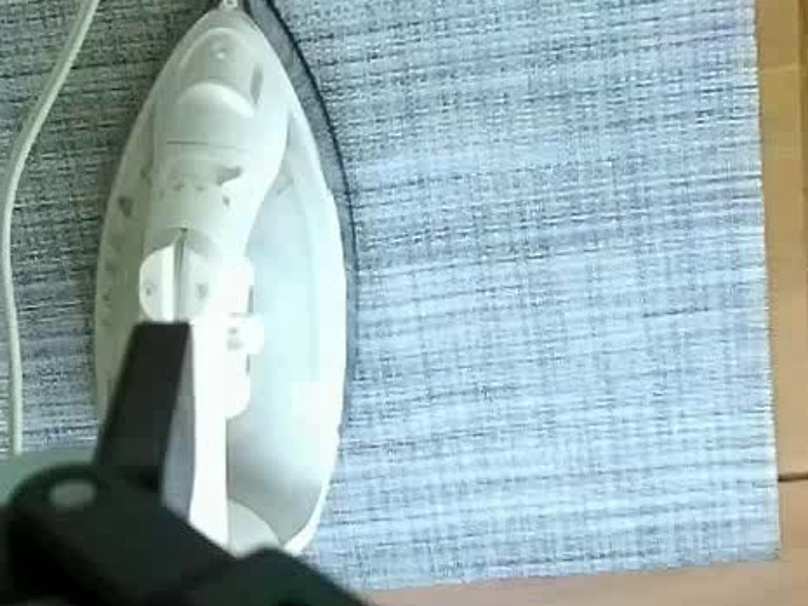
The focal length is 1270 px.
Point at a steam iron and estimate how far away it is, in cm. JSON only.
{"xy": [226, 238], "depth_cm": 45.4}
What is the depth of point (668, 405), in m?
0.574
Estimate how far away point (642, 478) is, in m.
0.584
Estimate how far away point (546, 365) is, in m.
0.575
